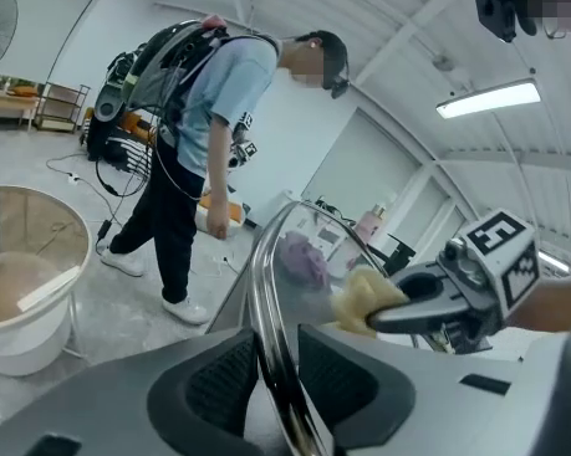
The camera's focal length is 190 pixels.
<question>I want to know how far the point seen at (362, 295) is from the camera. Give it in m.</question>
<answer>0.18 m.</answer>
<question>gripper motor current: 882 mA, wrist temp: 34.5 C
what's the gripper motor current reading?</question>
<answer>The gripper motor current reads 882 mA.</answer>
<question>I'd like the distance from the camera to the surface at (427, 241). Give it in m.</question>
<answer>3.23 m.</answer>
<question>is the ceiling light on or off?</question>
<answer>on</answer>
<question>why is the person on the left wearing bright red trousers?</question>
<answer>The trousers aren't red, they're dark, close to black.</answer>
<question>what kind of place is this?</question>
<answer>indoor workshop or lab-like room</answer>
